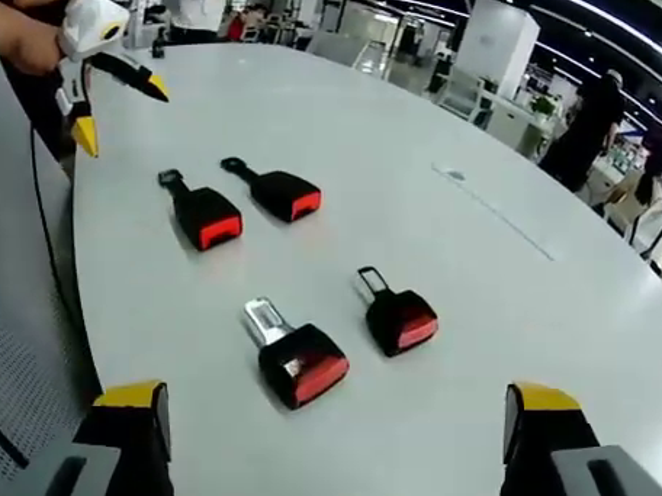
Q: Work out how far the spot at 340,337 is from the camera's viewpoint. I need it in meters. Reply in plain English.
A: Looking through the camera, the spot at 340,337 is about 0.257m away.
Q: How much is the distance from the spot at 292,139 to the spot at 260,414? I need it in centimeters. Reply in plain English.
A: The spot at 260,414 lies at a distance from the spot at 292,139 of about 44.7cm.
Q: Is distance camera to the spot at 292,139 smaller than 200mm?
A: no
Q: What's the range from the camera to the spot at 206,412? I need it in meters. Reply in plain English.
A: Looking through the camera, the spot at 206,412 is about 0.177m away.
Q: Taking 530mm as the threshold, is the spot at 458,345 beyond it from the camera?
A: no
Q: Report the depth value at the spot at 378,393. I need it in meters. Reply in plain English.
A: Measured from the camera, the spot at 378,393 is 0.225m away.
